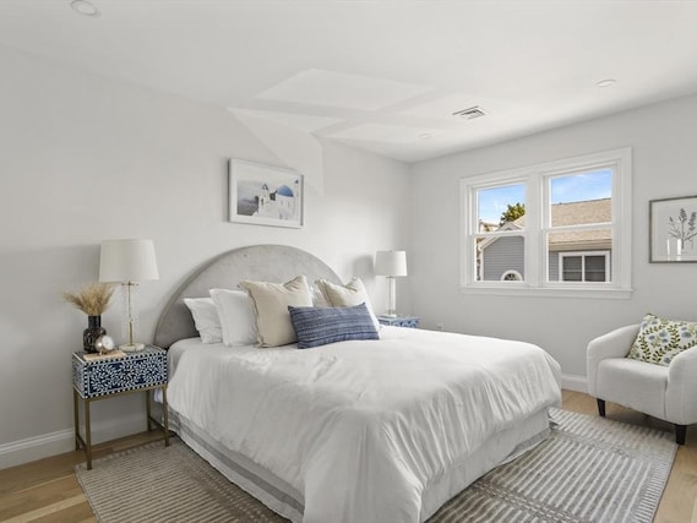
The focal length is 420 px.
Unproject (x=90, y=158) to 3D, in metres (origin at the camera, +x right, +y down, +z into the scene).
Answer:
(-1.78, -0.71, 2.84)

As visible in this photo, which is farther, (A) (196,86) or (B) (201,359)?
(A) (196,86)

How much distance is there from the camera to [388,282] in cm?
518

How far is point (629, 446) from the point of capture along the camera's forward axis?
281 centimetres

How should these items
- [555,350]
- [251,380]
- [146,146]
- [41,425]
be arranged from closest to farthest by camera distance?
[251,380], [41,425], [146,146], [555,350]

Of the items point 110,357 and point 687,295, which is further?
point 687,295

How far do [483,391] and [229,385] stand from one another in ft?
4.48

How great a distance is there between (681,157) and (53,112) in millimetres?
4763

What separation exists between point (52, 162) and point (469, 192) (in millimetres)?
4064

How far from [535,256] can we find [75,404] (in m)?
4.22

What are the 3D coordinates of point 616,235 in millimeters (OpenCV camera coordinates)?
(2449, -234, 3916)

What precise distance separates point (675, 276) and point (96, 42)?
4.61 meters

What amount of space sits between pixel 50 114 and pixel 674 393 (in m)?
4.47

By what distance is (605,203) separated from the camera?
4049 millimetres

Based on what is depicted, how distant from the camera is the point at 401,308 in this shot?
5.39m

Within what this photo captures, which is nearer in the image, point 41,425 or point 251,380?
point 251,380

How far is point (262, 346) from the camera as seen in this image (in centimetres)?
283

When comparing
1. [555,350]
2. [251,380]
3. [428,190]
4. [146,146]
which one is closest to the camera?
[251,380]

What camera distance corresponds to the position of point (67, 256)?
108 inches

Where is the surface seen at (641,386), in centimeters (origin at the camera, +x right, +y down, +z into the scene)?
(206, 88, 302)

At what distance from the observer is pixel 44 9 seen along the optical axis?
85.8 inches

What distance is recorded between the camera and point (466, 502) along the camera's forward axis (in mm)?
2133

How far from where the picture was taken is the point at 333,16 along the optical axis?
7.56 ft
